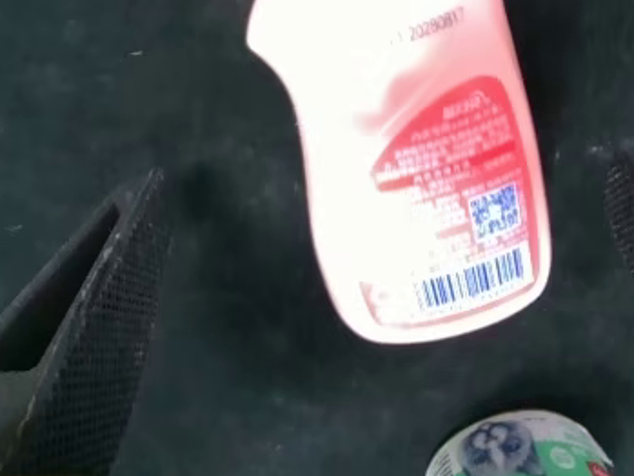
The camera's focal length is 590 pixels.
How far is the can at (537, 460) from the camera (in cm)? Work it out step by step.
Physical size ~ 5.9 cm
Opposite edges: (428, 464), (608, 459)
Apparent size = sqrt((608 - 428)**2 + (464 - 459)**2) = 180 px
Depth = focal length * physical size / apparent size = 590 * 5.9 / 180 = 19.3 cm
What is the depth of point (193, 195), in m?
0.146
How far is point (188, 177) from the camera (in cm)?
14.3
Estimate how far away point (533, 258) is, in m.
0.132
